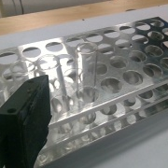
Could you estimate how far the metal rack at x=156, y=53 is from the camera, in inches? No need to be exact. Answer: 8 inches
What's the camera depth reading for point x=43, y=31, in inches? No need to be exact. Answer: 14 inches
i need the depth for point x=21, y=133
(in inches) No need to be exact. Answer: 3 inches
how about point x=46, y=97, is it farther than 5 inches from the camera
Write 1 for yes and 0 for no. Answer: 0
Which is closest to the camera between point x=99, y=129 and point x=27, y=35? Answer: point x=99, y=129
how far away is point x=56, y=137 from the camera in this shot
(in inches) No need to be exact. Answer: 7 inches
